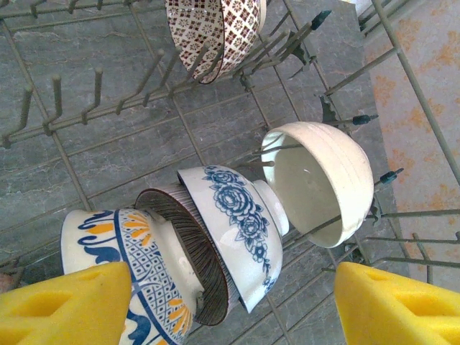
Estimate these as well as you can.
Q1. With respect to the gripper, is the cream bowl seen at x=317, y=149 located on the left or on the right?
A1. Right

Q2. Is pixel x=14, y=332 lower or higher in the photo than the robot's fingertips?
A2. Lower

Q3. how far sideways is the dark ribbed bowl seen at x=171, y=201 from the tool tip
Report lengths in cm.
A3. 4.2 centimetres to the left

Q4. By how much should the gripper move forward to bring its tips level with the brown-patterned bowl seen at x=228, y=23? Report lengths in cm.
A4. 15.5 centimetres

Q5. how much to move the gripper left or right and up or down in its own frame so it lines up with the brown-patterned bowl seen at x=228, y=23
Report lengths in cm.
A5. 0.3 centimetres to the left / 7.9 centimetres up

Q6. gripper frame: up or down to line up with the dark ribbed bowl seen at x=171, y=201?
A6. Down

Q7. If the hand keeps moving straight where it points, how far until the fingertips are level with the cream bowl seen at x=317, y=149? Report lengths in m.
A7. 0.123 metres

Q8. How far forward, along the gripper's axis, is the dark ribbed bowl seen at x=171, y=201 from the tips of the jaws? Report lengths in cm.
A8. 9.3 centimetres

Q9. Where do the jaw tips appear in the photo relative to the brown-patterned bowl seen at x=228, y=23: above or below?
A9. Below

